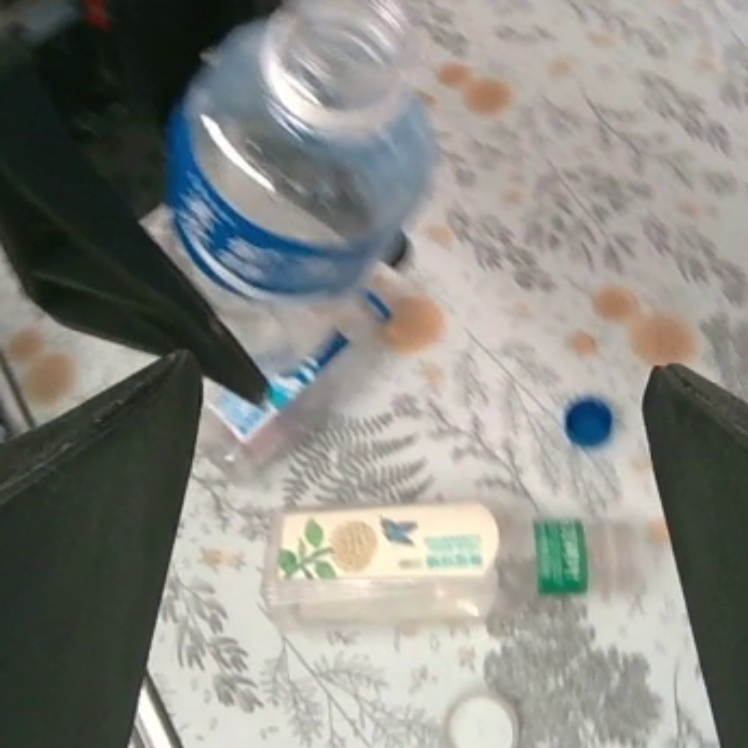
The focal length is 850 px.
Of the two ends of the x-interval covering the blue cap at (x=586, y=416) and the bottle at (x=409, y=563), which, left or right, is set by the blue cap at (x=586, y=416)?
right
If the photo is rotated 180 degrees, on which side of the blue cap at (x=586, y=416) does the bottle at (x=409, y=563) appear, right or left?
right
